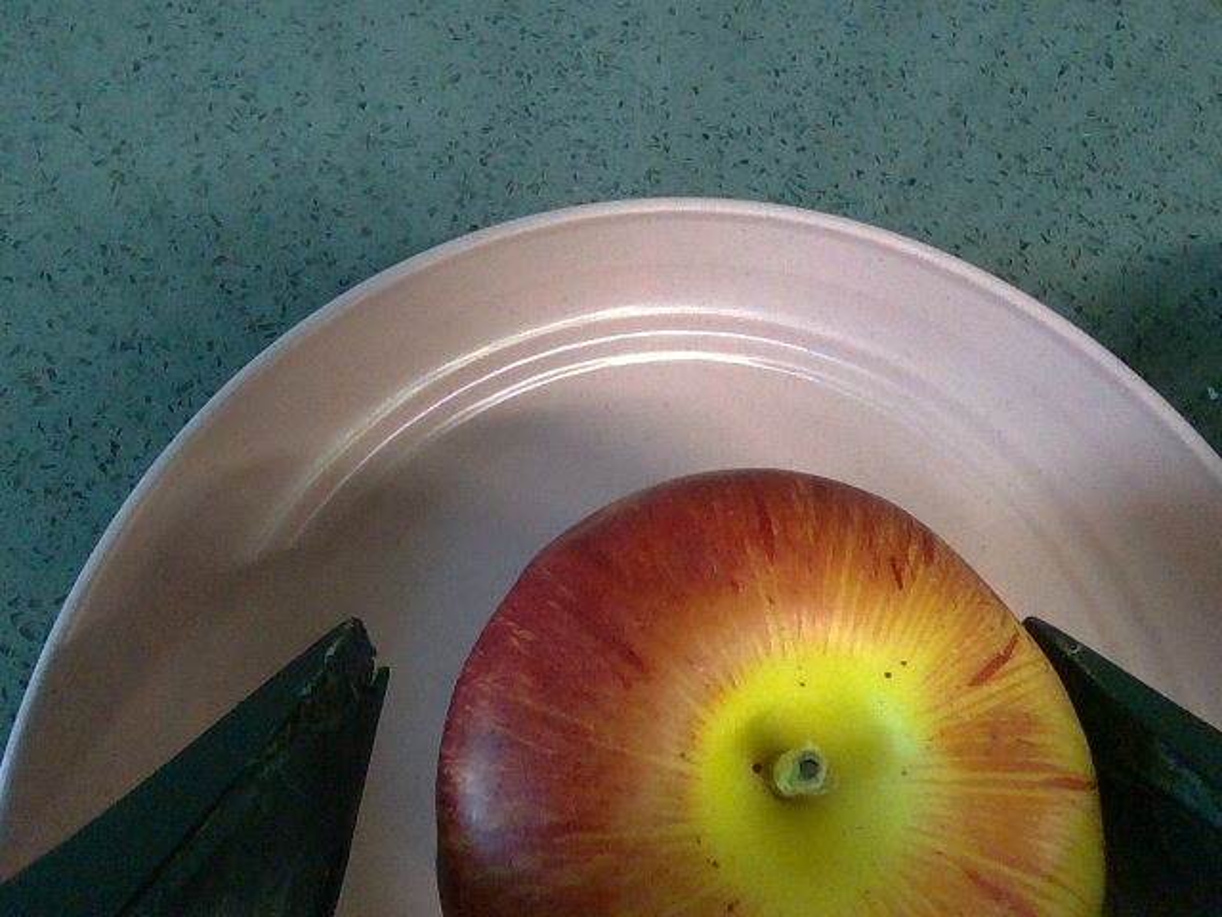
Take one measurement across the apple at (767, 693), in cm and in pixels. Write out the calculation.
True size ≈ 6.4 cm
Endpoints: (453, 693), (1064, 693)
Size in the image = 1064 − 453 = 611 px
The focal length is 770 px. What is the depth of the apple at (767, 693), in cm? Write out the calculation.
Distance = focal length × true size ÷ size in the image = 770 × 6.4 ÷ 611 = 8.1 cm
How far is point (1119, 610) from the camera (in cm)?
13.5
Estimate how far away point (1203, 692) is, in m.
0.13
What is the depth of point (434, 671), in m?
0.13
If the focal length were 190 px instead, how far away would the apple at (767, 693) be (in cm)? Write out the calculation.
Distance = focal length × true size ÷ size in the image = 190 × 6.4 ÷ 611 = 2.0 cm
